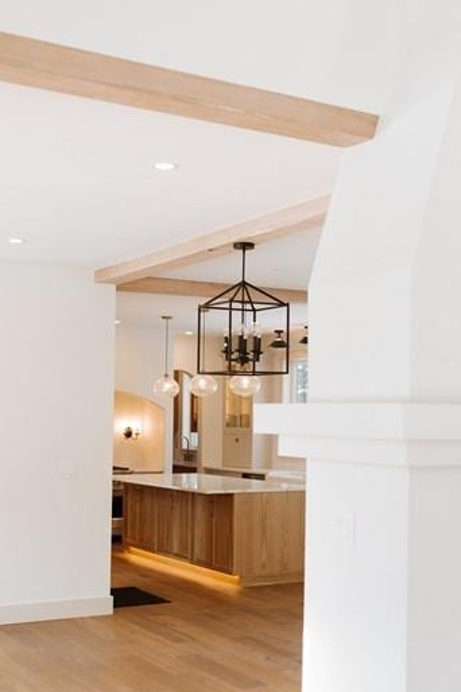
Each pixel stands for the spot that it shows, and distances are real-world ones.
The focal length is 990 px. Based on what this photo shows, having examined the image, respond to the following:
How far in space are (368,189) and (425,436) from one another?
915mm

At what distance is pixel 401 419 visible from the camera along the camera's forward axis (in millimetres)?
2949

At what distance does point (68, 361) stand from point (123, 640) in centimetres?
203

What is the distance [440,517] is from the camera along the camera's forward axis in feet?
10.1

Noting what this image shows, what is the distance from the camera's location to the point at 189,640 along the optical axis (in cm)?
623

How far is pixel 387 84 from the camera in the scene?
336 centimetres

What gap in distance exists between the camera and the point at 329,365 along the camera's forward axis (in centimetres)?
349

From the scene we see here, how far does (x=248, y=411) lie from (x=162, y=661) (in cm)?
930

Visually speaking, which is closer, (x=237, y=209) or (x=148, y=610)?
(x=237, y=209)

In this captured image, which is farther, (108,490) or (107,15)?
(108,490)

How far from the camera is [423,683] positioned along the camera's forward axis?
303 centimetres

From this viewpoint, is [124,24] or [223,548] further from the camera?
[223,548]

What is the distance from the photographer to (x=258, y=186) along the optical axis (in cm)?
462

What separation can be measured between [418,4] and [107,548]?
4.87 metres

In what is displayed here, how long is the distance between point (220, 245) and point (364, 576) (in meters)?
2.88

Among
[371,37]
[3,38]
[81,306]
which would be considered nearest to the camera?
[3,38]

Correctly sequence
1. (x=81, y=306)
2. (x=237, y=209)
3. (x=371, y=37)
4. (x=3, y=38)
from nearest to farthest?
(x=3, y=38) → (x=371, y=37) → (x=237, y=209) → (x=81, y=306)

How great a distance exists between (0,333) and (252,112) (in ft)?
13.7

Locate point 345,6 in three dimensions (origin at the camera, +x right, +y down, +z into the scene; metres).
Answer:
(0.37, -1.09, 3.26)

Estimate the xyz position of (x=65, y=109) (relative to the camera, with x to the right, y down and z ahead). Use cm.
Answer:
(-58, -83, 358)

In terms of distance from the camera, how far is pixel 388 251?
10.5ft

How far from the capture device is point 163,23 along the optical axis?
9.73ft

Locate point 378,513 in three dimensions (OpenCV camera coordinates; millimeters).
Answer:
(477, 542, 3173)
